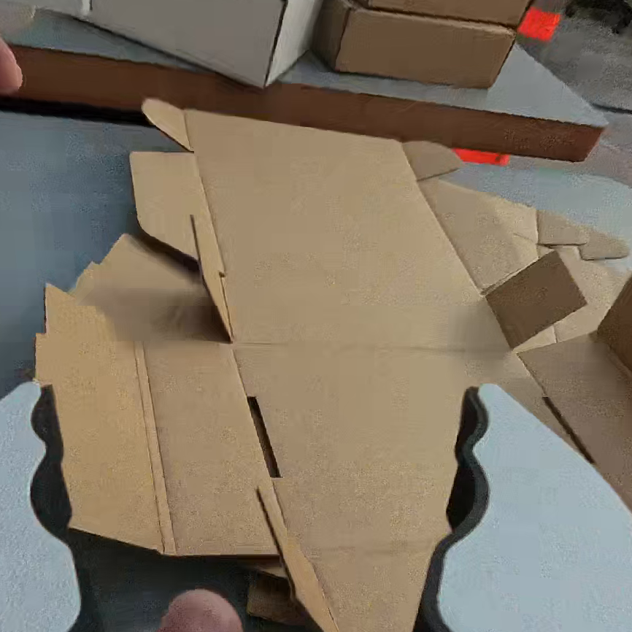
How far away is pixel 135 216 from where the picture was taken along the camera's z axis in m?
0.32

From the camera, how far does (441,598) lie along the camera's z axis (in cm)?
7.1

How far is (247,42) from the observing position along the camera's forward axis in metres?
0.41

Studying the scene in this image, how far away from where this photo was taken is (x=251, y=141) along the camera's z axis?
0.39 meters

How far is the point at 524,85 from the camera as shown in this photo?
1.934 feet
